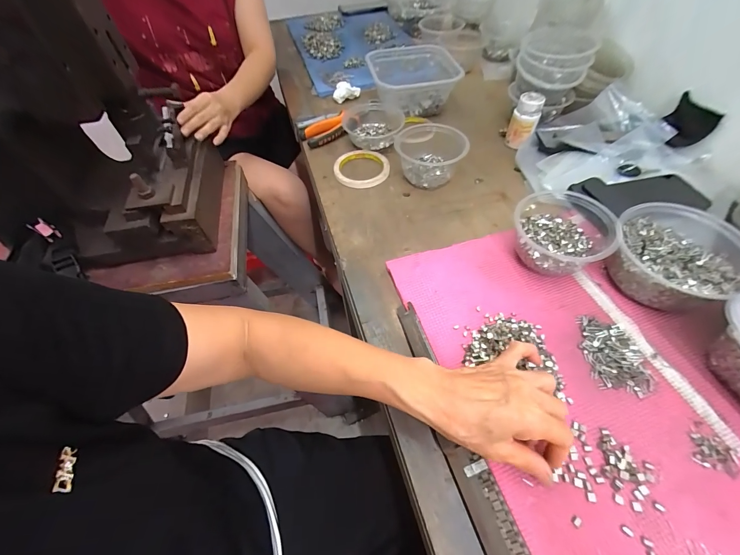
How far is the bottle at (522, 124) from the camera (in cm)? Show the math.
Opposite edges: (536, 92), (512, 149)
Real size ≈ 10.9 cm
Size in pixels = √((536 − 512)² + (149 − 92)²) = 62 px
Focal length ≈ 320 px
Depth = focal length × real size ÷ size in pixels = 320 × 10.9 ÷ 62 = 56.3 cm
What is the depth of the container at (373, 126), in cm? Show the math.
Opposite edges: (342, 123), (404, 123)
Real size ≈ 11.9 cm
Size in pixels = 404 − 342 = 62 px
Depth = focal length × real size ÷ size in pixels = 320 × 11.9 ÷ 62 = 61.4 cm
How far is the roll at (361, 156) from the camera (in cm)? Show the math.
Opposite edges: (333, 169), (390, 169)
Real size ≈ 10.1 cm
Size in pixels = 390 − 333 = 57 px
Depth = focal length × real size ÷ size in pixels = 320 × 10.1 ÷ 57 = 56.7 cm
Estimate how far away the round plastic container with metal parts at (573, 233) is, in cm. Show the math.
Opposite edges: (514, 232), (619, 232)
Real size ≈ 13.4 cm
Size in pixels = 619 − 514 = 105 px
Depth = focal length × real size ÷ size in pixels = 320 × 13.4 ÷ 105 = 40.8 cm
